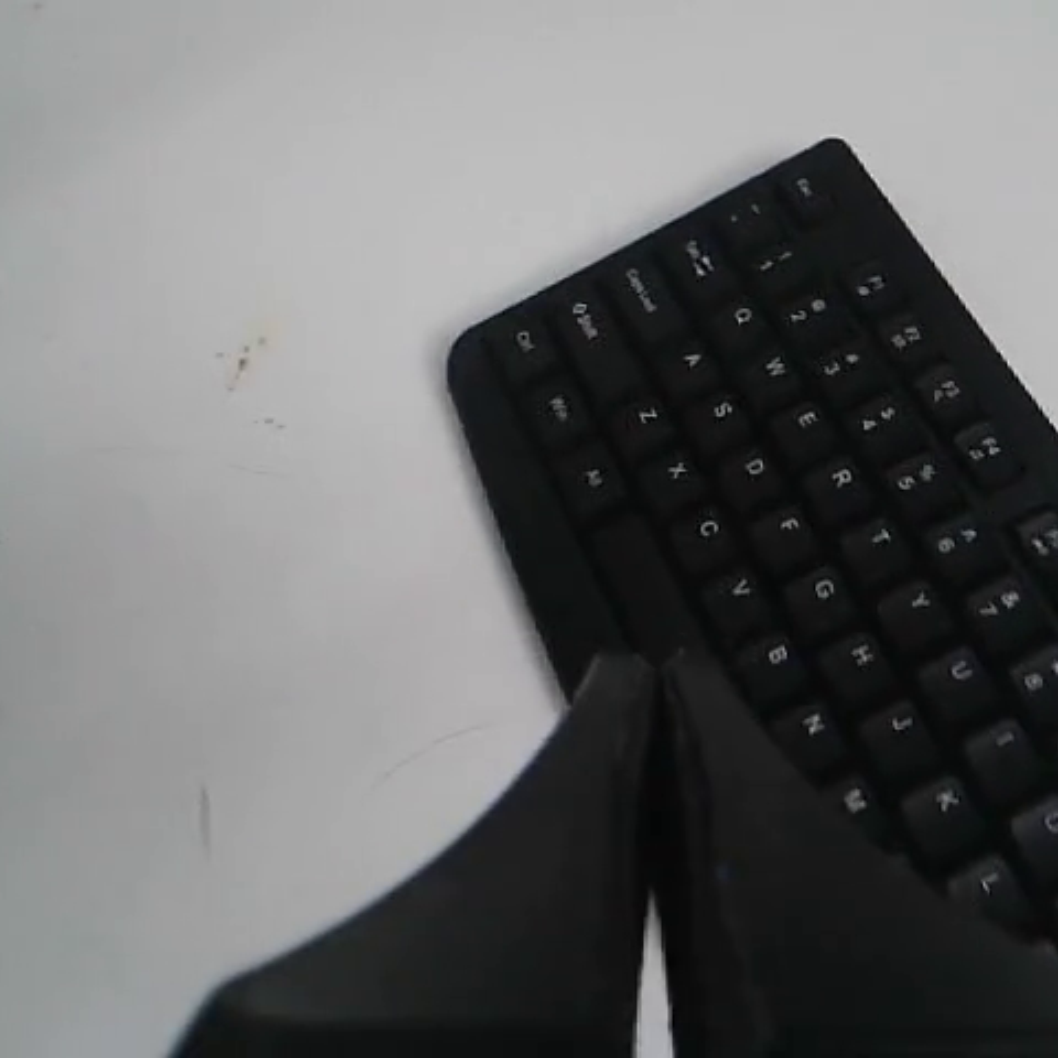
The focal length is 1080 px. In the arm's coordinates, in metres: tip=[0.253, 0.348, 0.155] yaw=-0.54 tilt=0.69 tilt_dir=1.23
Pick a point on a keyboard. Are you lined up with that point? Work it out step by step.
Keyboard: pixel (754, 441)
Going straight down, the gripper lands at: (738, 824)
Offset right in the image: about 0.007 m
Offset up in the image: about 0.100 m
Image right, in the arm's axes = (cos(yaw), sin(yaw)) = (cos(-0.54), sin(-0.54)) = (0.858, -0.514)
Image up, in the arm's axes = (-sin(yaw), cos(yaw)) = (0.514, 0.858)
Move = offset right * image right + offset up * image up = 0.007 * (0.858, -0.514) + 0.100 * (0.514, 0.858) = (0.057, 0.082) m
Target = tip + move = (0.253, 0.348) + (0.057, 0.082) = (0.310, 0.430) m
Length of the move = sqrt(0.057^2 + 0.082^2) = 0.100 m
Lined up (within 0.02 m)? 0.100 >= 0.02, so no
